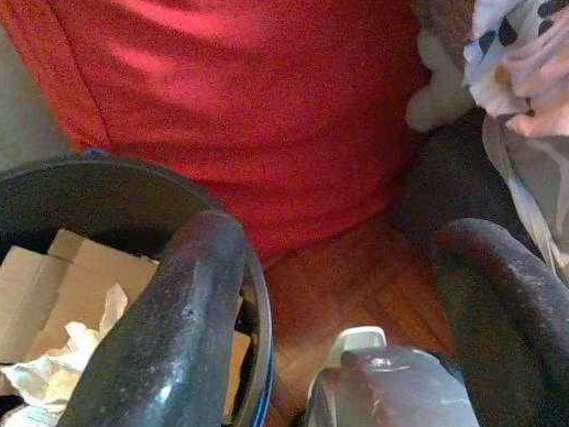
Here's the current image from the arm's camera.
[request] I want to know how far pixel (566, 245) is from the camera.
Options: 15.1 inches | 7.1 inches | 3.4 inches
[reply] 15.1 inches
[request] What's the depth of pixel (524, 68) in this frame?
Options: 7.5 inches | 12.4 inches
[reply] 12.4 inches
[request] Could you estimate how far pixel (448, 310) is from the camera?
Options: 2.3 inches | 3.9 inches
[reply] 3.9 inches
[request] What is the depth value of pixel (327, 294)?
Options: 51.8 inches | 25.1 inches
[reply] 25.1 inches
[request] Which is nearest the camera out of pixel (347, 278) and pixel (365, 39)?
Options: pixel (365, 39) | pixel (347, 278)
[reply] pixel (365, 39)
[request] Depth reading at pixel (3, 194)?
Options: 10.8 inches | 7.6 inches | 15.2 inches
[reply] 15.2 inches
